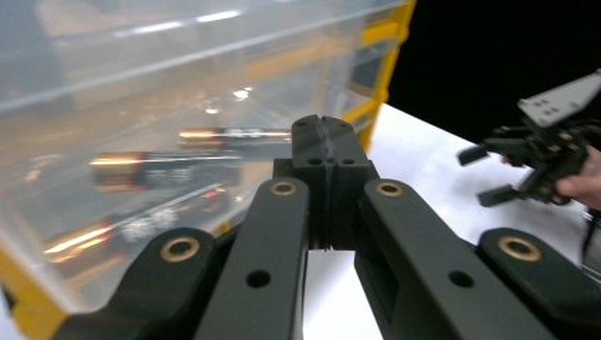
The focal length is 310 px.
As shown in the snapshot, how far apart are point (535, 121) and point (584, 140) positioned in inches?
2.18

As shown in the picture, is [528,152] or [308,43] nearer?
[308,43]

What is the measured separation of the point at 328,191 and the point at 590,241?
550 mm

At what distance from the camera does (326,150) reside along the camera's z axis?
0.101 metres

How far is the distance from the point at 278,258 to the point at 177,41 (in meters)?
0.156

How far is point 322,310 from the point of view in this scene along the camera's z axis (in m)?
0.302

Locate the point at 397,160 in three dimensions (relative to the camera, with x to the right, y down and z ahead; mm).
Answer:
(162, -15, 510)

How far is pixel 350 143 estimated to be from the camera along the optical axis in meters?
0.106

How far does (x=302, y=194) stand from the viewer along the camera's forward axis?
8.0cm

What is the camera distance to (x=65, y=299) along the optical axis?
174mm

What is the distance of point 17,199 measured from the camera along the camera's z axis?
142 millimetres

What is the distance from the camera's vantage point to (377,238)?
0.074 m

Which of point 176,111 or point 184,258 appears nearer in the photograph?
point 184,258

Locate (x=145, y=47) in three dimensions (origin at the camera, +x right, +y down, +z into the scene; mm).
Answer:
(-81, -64, 159)

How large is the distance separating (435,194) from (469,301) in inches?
17.42

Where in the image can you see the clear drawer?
(163,128)

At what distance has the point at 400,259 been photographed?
0.062m

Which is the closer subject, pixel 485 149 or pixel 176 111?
pixel 176 111
